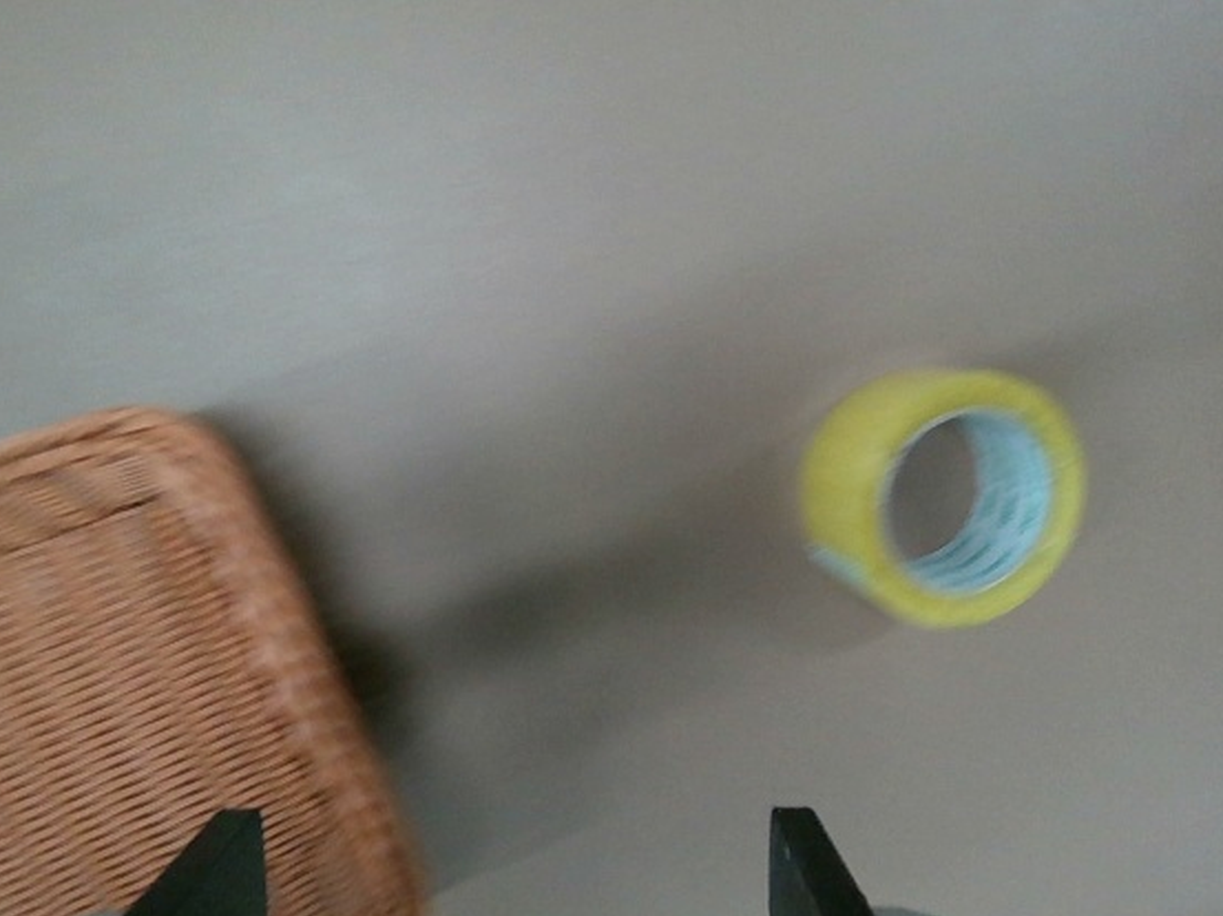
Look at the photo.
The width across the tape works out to 0.119m.
